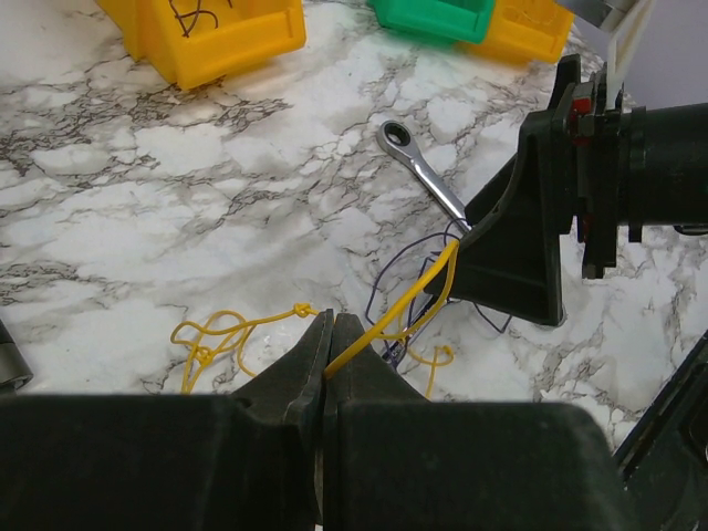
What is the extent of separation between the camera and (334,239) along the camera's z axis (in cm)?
32.0

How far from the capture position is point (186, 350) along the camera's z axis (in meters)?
0.25

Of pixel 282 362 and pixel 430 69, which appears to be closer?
pixel 282 362

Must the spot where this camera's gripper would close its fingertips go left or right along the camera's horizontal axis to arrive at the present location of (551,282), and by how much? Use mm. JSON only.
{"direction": "right", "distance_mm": 100}

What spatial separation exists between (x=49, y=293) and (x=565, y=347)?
37.8 centimetres

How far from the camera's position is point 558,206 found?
0.596 feet

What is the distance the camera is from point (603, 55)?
65.6 centimetres

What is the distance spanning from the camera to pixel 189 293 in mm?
261

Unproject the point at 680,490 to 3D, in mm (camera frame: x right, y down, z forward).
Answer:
(271, 184, 359)

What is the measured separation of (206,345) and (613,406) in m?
0.34

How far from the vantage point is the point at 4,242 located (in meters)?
0.23

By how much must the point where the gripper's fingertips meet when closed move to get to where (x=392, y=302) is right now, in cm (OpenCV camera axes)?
(3.2, 0.5, 16.9)

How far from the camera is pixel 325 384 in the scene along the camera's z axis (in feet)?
0.29

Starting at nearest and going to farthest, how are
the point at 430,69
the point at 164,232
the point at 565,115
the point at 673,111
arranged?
the point at 565,115 < the point at 673,111 < the point at 164,232 < the point at 430,69

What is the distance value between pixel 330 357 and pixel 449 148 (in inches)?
14.08

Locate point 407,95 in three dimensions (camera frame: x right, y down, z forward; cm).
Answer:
(5.0, -17.2, 42.5)

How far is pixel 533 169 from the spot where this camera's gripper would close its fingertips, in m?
0.11

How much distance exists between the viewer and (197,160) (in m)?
0.30

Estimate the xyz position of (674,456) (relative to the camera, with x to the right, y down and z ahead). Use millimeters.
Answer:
(276, 162, 373)

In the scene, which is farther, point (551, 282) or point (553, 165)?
point (551, 282)

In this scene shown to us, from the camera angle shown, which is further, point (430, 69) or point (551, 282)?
point (430, 69)

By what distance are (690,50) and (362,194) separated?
57.1 centimetres

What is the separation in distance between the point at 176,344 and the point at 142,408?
0.23m

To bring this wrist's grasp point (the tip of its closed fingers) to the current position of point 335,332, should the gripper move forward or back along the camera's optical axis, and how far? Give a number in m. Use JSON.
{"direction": "back", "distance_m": 0.026}

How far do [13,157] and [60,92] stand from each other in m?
0.06

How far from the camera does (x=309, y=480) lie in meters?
0.07

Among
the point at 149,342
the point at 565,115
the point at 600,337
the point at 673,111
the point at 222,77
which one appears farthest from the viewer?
the point at 600,337
